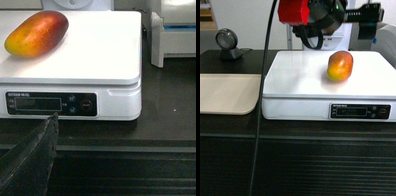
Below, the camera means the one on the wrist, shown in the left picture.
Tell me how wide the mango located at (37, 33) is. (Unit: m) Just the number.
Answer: 0.061
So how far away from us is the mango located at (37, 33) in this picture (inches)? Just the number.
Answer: 15.1
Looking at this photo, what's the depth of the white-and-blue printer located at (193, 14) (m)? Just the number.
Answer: 0.488
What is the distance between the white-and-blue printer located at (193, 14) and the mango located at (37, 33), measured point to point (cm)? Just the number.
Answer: 27.9
